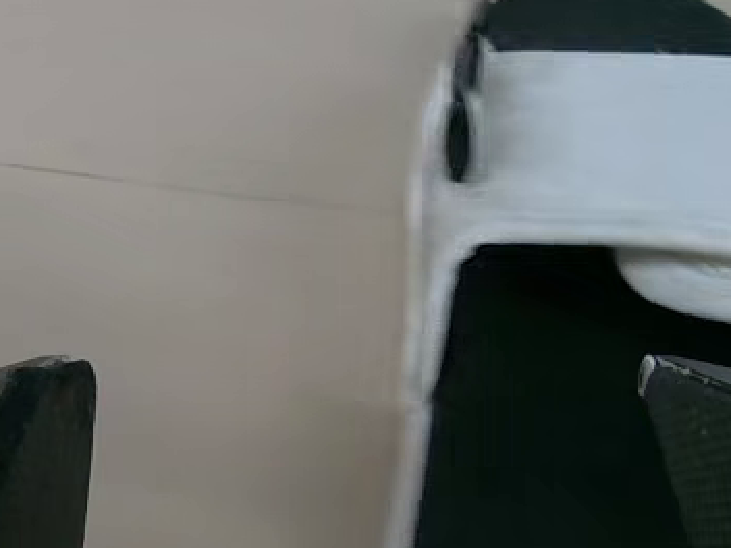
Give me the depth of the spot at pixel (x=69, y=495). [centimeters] ~8 centimeters
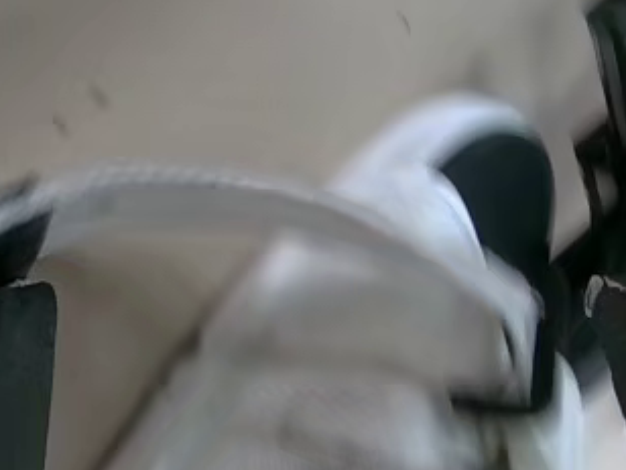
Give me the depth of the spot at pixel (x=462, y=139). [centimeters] ~19 centimeters
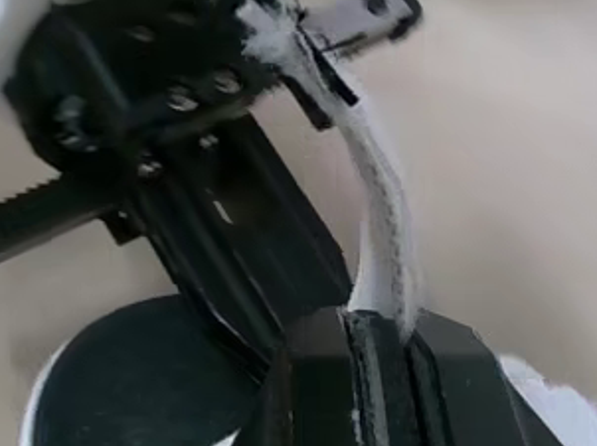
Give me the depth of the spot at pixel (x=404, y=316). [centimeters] ~8 centimeters
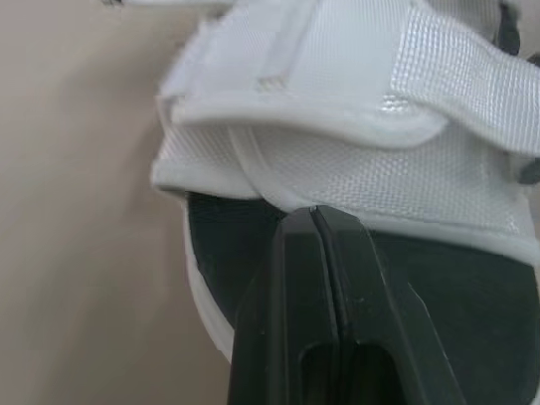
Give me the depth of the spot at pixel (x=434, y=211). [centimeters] ~10 centimeters
